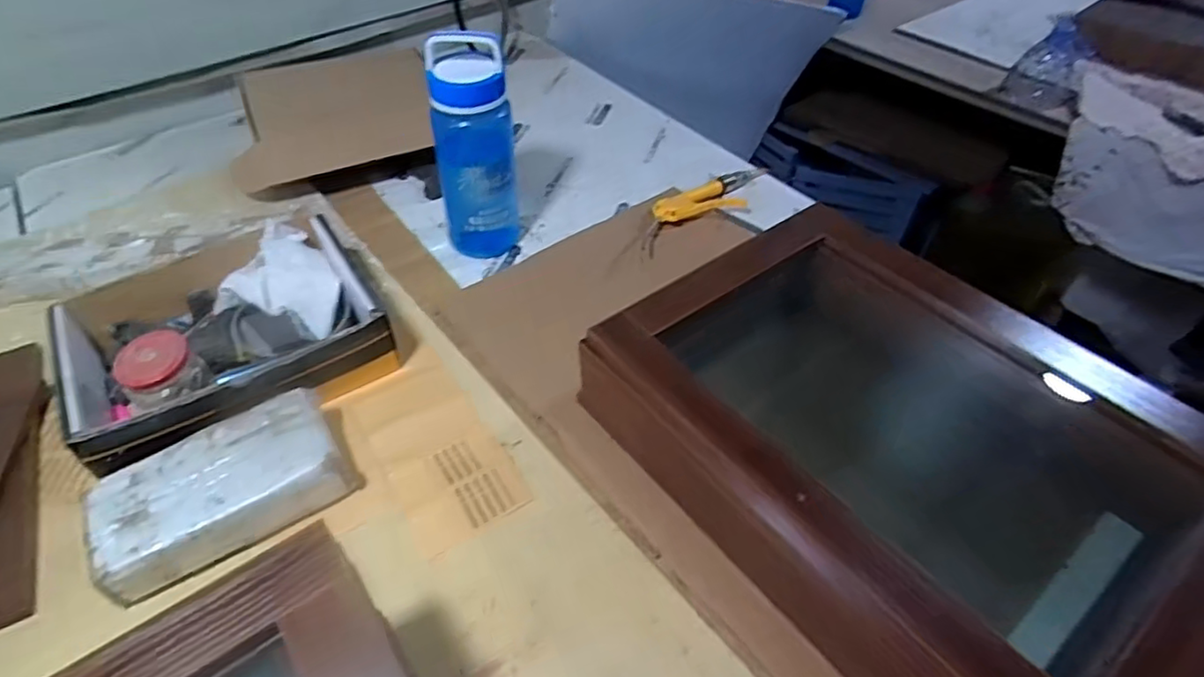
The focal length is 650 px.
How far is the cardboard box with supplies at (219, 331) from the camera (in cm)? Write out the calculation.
Opposite edges: (58, 409), (371, 279)
Actual span ≈ 37.0 cm
Span in the image = √((371 − 58)² + (409 − 279)²) = 339 px
Distance from the camera = focal length × actual span ÷ span in the image = 650 × 37.0 ÷ 339 = 70.9 cm
